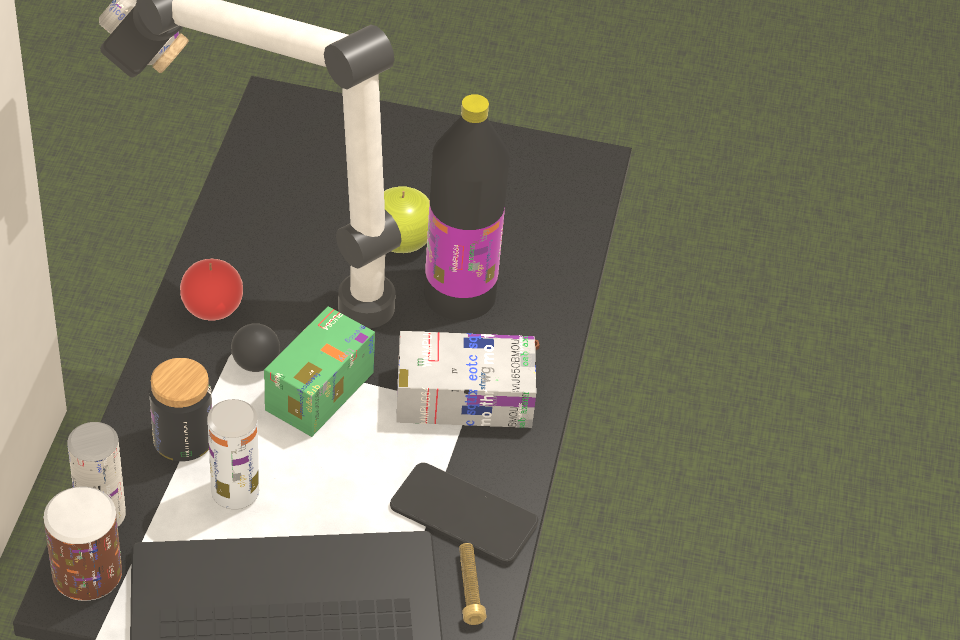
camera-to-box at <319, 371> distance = 7.8 feet
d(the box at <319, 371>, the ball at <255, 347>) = 0.3 feet
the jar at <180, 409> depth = 7.6 feet
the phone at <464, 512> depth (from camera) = 7.7 feet
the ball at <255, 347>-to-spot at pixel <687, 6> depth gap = 6.0 feet
